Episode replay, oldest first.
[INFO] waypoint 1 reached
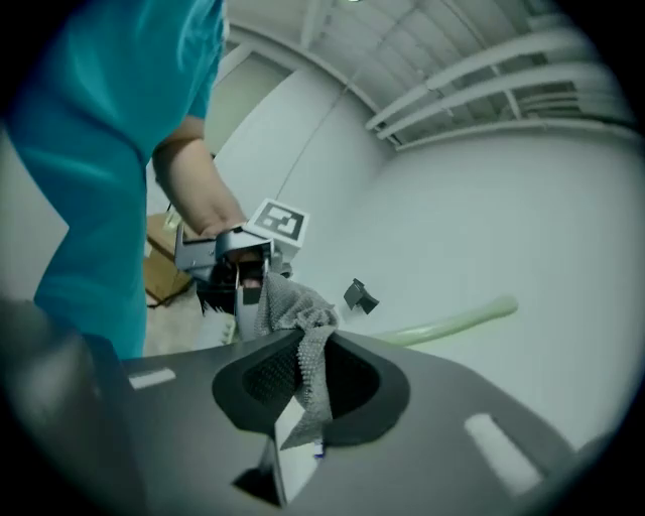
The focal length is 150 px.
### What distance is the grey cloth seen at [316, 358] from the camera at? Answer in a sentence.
The camera sees the grey cloth seen at [316, 358] at a depth of 9.0 centimeters.

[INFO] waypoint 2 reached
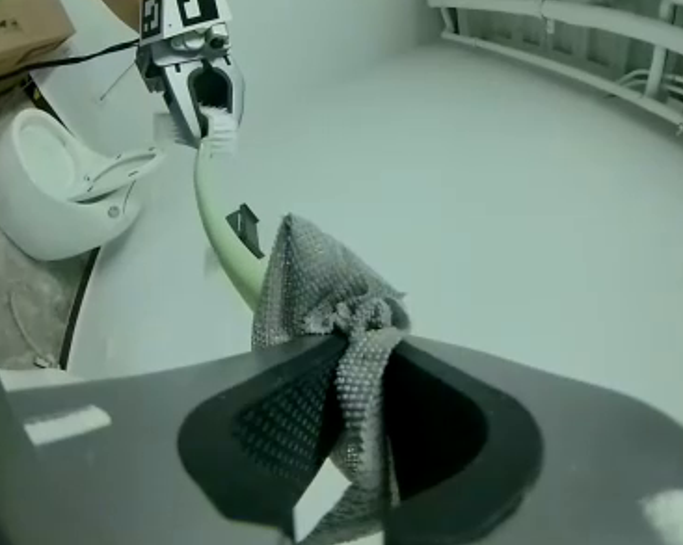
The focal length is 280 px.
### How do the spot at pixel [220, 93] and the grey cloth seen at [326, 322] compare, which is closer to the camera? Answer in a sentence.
Between the grey cloth seen at [326, 322] and the spot at pixel [220, 93], the nearer to the camera turns out to be the grey cloth seen at [326, 322].

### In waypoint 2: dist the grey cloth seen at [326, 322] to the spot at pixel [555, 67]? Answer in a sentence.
The distance separating the grey cloth seen at [326, 322] and the spot at pixel [555, 67] is roughly 144.3 centimeters.

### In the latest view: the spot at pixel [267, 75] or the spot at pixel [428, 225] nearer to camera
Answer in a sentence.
From the camera's viewpoint, the closer of the spot at pixel [267, 75] and the spot at pixel [428, 225] is the spot at pixel [428, 225].

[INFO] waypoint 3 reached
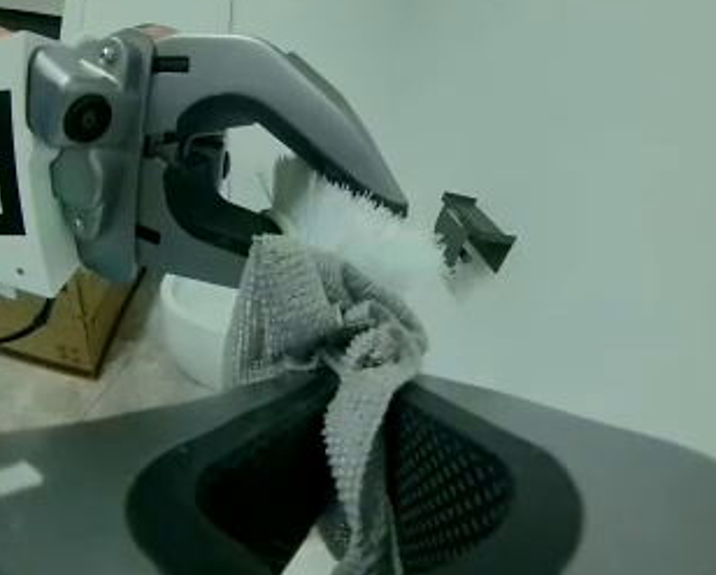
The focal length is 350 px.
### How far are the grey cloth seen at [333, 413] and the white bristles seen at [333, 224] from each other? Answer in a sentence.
In the real scene, the grey cloth seen at [333, 413] and the white bristles seen at [333, 224] are separated by 6.3 centimeters, point to point.

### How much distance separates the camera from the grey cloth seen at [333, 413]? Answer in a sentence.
Along the camera's viewing axis, the grey cloth seen at [333, 413] is 10.0 centimeters out.

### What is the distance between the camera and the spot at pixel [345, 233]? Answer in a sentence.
The scene depth at the spot at pixel [345, 233] is 12.2 centimeters.

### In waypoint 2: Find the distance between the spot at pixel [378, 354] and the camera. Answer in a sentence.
From where the picture was taken, the spot at pixel [378, 354] is about 10.1 centimeters away.

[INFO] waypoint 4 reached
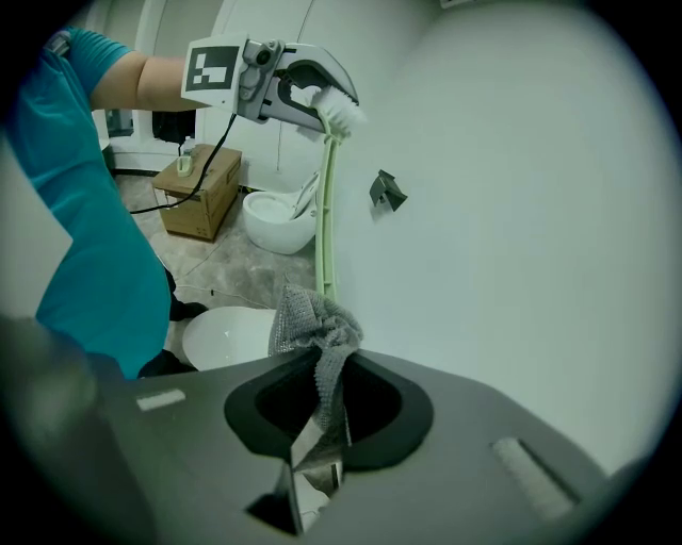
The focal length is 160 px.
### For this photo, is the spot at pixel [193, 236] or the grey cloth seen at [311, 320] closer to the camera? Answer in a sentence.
Weighing the spot at pixel [193, 236] against the grey cloth seen at [311, 320] for camera distance, the nearer is the grey cloth seen at [311, 320].

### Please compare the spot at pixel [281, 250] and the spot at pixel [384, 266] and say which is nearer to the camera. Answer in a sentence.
For the spot at pixel [281, 250] versus the spot at pixel [384, 266], closer to the camera is the spot at pixel [384, 266].

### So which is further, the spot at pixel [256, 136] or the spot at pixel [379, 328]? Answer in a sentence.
For the spot at pixel [256, 136] versus the spot at pixel [379, 328], the deeper object is the spot at pixel [256, 136].

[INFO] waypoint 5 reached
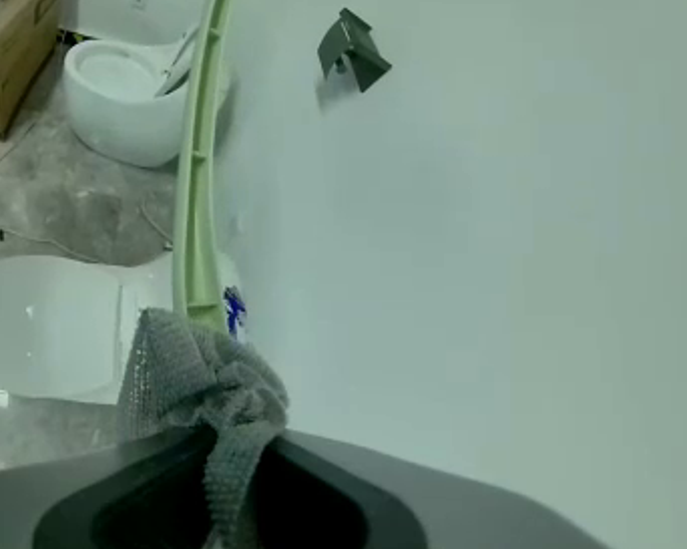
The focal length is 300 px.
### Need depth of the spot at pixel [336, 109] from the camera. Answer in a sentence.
The estimated depth of the spot at pixel [336, 109] from the camera is 78.4 centimeters.

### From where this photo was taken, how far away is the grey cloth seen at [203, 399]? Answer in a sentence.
From where the picture was taken, the grey cloth seen at [203, 399] is about 9.2 centimeters away.

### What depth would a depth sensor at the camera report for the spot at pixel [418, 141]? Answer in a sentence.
Along the camera's viewing axis, the spot at pixel [418, 141] is 60.3 centimeters out.

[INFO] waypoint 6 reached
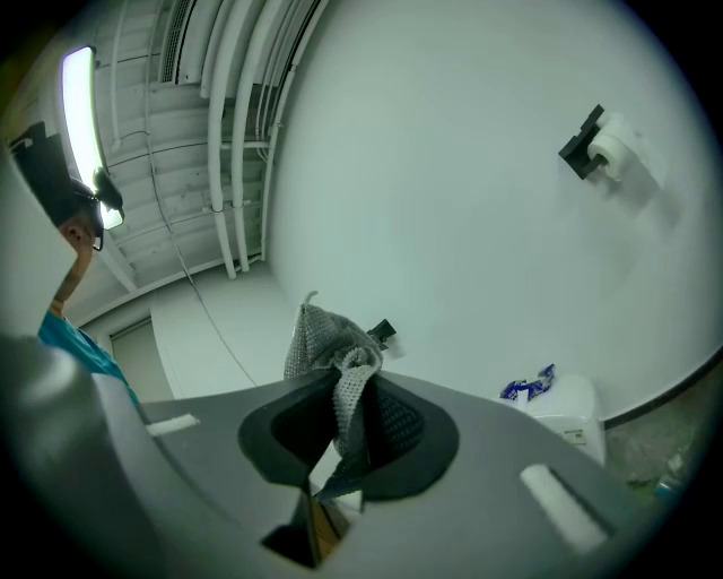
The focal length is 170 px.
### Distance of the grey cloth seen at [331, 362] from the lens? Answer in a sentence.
The grey cloth seen at [331, 362] has a depth from the camera of 10.2 centimeters.

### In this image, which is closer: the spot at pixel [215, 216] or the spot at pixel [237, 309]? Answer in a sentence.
Looking at the spot at pixel [215, 216] and the spot at pixel [237, 309], what sits nearer the lens is the spot at pixel [215, 216].

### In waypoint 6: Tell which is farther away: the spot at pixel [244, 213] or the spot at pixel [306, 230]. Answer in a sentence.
Of the spot at pixel [244, 213] and the spot at pixel [306, 230], the more distant from the viewpoint is the spot at pixel [244, 213].

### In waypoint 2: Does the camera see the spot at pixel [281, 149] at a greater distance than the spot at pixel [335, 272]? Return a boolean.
True

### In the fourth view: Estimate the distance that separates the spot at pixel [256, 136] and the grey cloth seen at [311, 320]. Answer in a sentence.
The direct distance between the spot at pixel [256, 136] and the grey cloth seen at [311, 320] works out to 184.6 centimeters.

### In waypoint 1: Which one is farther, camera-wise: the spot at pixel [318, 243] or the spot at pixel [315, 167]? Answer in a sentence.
Depth comparison of the spot at pixel [318, 243] and the spot at pixel [315, 167]: the farther is the spot at pixel [318, 243].

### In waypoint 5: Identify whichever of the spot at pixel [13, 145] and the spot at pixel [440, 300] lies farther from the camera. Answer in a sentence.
From the camera's viewpoint, the farther of the spot at pixel [13, 145] and the spot at pixel [440, 300] is the spot at pixel [13, 145].

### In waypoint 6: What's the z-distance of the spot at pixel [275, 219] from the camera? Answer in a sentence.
The distance between the camera and the spot at pixel [275, 219] comes out to 143.9 centimeters.

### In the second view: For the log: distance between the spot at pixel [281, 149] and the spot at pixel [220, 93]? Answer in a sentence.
The spot at pixel [220, 93] lies at a distance from the spot at pixel [281, 149] of about 99.3 centimeters.

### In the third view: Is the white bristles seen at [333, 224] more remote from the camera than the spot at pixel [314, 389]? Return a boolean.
True

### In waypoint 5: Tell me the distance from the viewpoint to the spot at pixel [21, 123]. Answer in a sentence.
Measured from the camera, the spot at pixel [21, 123] is 76.8 centimeters away.

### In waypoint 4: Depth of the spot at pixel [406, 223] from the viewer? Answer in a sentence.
The distance between the lens and the spot at pixel [406, 223] is 65.5 centimeters.

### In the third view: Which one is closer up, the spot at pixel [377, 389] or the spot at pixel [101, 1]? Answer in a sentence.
When the spot at pixel [377, 389] and the spot at pixel [101, 1] are compared by distance to the camera, the closer is the spot at pixel [377, 389].

